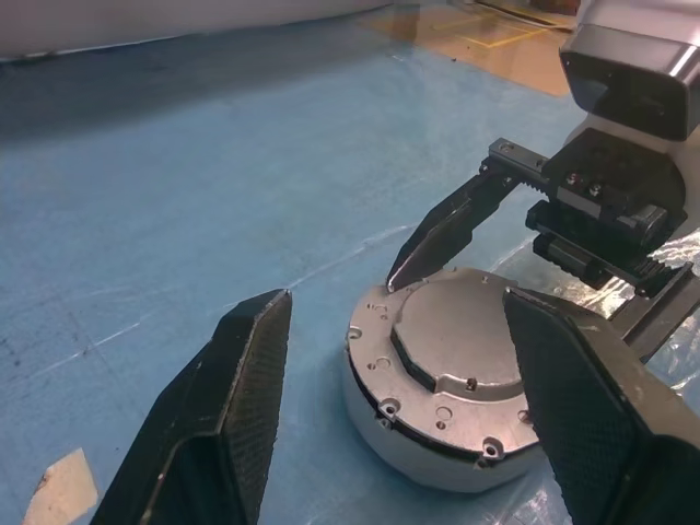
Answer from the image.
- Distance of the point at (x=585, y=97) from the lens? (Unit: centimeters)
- 15.5 cm
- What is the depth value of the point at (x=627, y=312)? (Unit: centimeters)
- 15.6 cm
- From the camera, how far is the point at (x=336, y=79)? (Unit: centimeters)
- 49.8 cm
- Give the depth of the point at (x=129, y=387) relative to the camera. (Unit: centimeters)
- 18.5 cm
